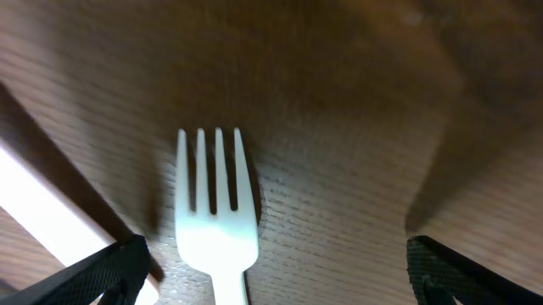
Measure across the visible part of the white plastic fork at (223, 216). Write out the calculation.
True size: about 2.4 cm
Edges: (176, 219), (254, 215)
Size in pixels = sqrt((254 - 176)^2 + (219 - 215)^2) = 78 px
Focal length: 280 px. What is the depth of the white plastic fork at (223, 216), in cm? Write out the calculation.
Distance from the camera = focal length * true size / size in pixels = 280 * 2.4 / 78 = 8.6 cm
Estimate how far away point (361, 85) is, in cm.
7.4
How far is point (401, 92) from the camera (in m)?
0.075
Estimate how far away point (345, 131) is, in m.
0.081
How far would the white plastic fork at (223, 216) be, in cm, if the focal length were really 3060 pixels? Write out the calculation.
Distance from the camera = focal length * true size / size in pixels = 3060 * 2.4 / 78 = 94.2 cm
